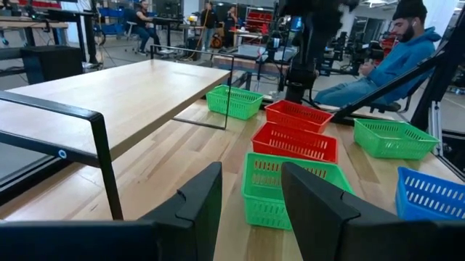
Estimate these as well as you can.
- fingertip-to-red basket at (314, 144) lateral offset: 16 cm to the right
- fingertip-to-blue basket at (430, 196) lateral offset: 31 cm to the right
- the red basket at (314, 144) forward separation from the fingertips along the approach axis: 36 cm
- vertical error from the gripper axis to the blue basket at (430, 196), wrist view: 17 cm down
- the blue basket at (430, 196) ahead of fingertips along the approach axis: 23 cm
